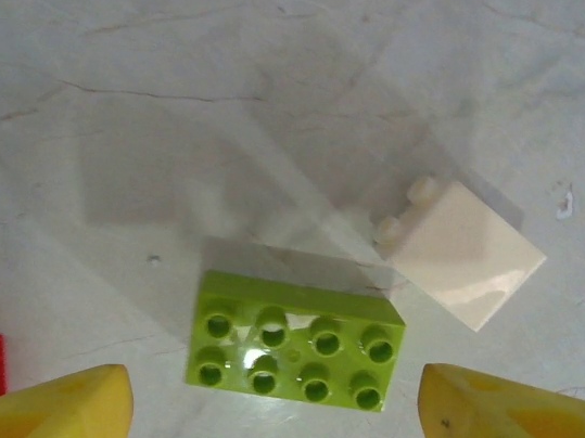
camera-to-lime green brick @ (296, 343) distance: 129 millimeters.
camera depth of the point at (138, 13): 124 millimeters.
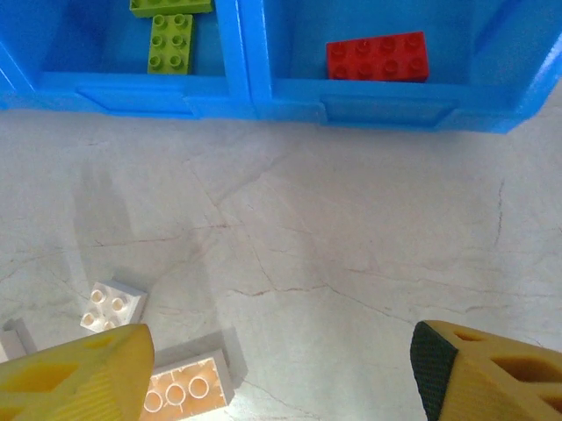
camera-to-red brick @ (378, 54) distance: 226 millimeters.
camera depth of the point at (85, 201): 266 millimeters.
